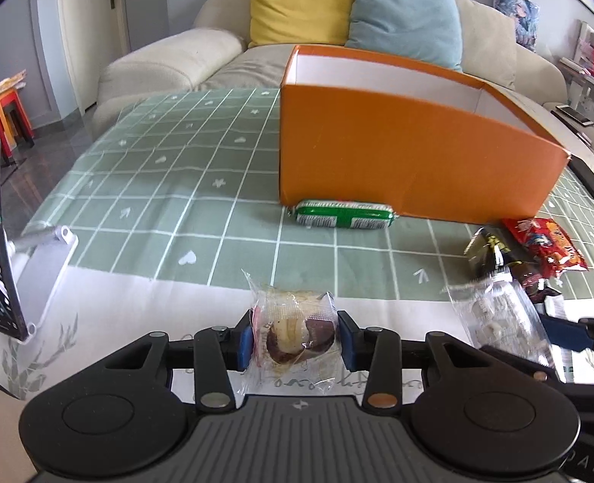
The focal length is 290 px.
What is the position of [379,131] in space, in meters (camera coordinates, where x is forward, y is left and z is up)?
(0.197, -0.061, 0.083)

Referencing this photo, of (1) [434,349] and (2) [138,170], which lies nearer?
(1) [434,349]

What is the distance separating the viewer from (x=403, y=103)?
0.177 metres

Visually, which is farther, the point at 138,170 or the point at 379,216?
the point at 138,170

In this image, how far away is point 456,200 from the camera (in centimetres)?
23.9

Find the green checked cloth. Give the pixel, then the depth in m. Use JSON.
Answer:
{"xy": [165, 178], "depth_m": 0.292}

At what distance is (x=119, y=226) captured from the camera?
9.52 inches

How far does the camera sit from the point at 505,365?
62 mm

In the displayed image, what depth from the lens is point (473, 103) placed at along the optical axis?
0.344 metres

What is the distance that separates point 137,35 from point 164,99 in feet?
7.956

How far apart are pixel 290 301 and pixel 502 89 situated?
1.181 metres

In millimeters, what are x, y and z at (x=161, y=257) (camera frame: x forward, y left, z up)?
(219, 113, -13)

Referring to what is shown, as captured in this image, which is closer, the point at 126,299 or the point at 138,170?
the point at 126,299

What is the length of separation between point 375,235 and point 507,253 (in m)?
0.126

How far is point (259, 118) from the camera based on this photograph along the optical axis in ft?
1.297

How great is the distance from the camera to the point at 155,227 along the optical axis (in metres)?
0.241

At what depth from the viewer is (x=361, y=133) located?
7.85 inches

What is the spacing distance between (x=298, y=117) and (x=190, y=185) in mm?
148
